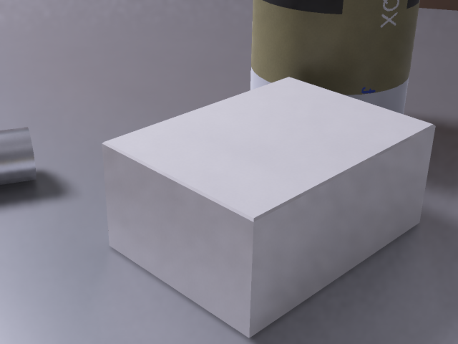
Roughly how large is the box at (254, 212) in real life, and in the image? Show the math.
True span ≈ 13.8 cm
Endpoints: (127, 257), (431, 150)
Span in the image = √((431 - 127)² + (257 - 150)²) = 322 px
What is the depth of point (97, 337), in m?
0.250
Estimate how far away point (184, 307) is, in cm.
26.5
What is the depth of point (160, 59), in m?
0.528
